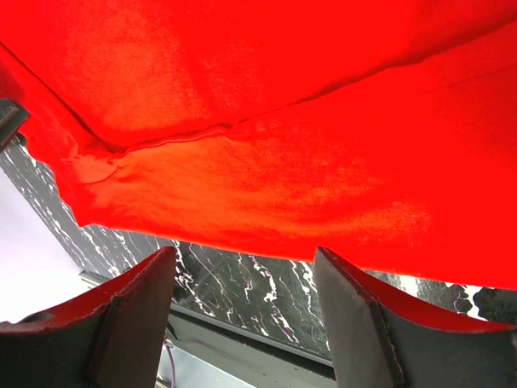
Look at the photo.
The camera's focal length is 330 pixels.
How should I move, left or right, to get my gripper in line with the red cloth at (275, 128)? right
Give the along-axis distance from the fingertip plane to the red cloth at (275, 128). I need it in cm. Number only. 9.2
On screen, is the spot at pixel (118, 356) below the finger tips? yes
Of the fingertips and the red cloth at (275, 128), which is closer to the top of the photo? the red cloth at (275, 128)
